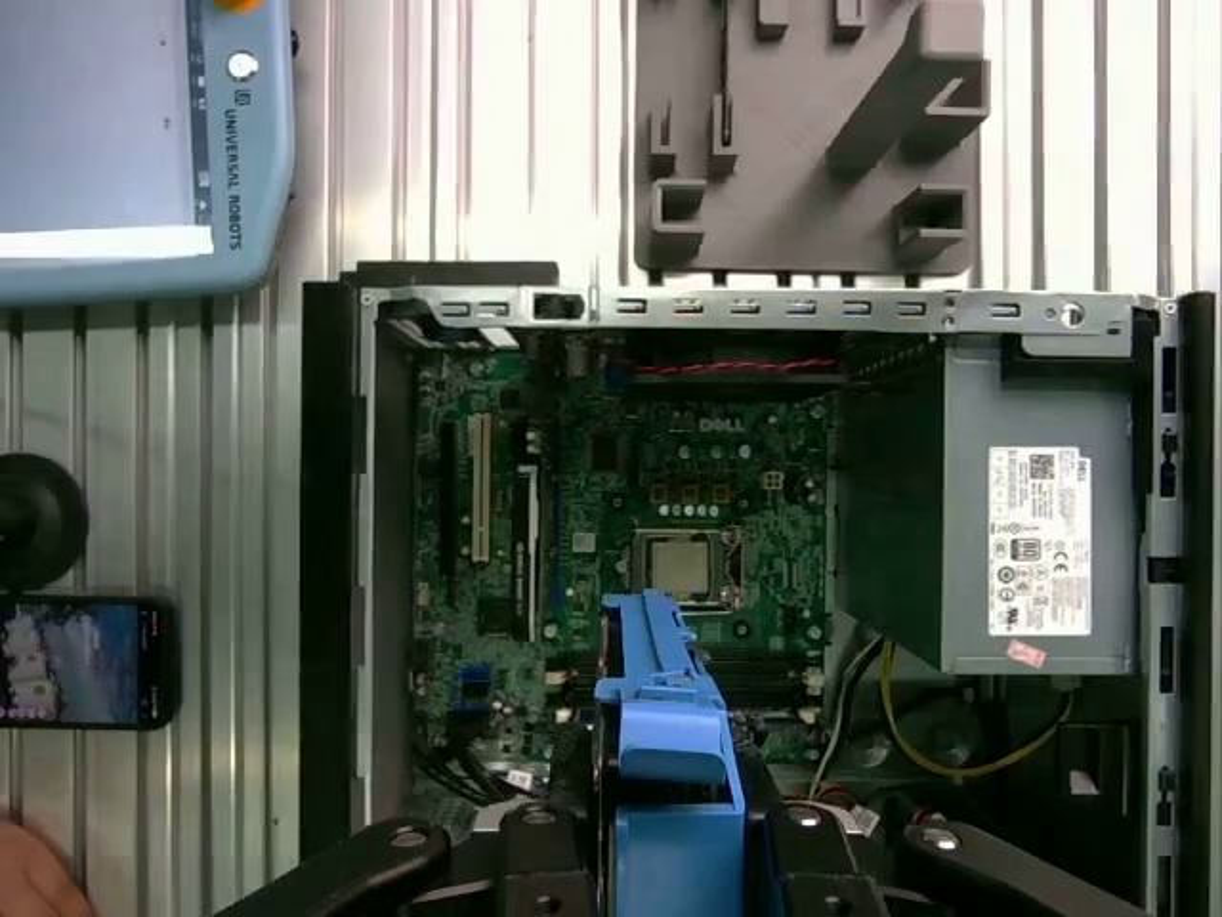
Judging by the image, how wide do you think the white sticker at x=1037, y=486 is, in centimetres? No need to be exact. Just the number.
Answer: 4
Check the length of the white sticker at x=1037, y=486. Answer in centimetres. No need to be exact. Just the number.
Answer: 8
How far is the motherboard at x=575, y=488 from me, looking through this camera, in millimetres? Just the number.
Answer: 447
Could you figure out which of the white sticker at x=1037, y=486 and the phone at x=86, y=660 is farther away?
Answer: phone
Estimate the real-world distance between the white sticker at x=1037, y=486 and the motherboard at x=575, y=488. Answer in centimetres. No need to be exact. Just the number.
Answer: 24
